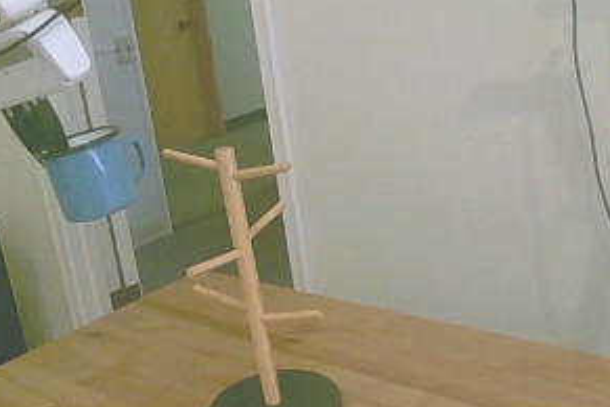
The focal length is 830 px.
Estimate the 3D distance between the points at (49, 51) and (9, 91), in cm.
8.7
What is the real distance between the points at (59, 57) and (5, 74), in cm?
7.7
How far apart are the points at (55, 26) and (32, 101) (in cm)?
9.3
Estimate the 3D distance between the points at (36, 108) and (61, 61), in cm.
8.5
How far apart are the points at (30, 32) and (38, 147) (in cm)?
14.9
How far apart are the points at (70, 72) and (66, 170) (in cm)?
13.6
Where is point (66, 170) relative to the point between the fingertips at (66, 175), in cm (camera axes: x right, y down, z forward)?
0.4, -0.4, -1.1
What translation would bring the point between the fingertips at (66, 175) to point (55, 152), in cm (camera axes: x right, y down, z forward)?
-0.3, -2.4, -2.5
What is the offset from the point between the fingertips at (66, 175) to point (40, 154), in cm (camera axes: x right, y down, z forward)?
-2.1, -2.2, -1.9
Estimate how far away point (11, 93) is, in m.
0.839
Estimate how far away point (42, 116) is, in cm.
86.1
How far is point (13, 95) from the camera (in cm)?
84.0
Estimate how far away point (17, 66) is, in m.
0.815
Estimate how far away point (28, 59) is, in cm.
80.4
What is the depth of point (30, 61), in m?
0.804
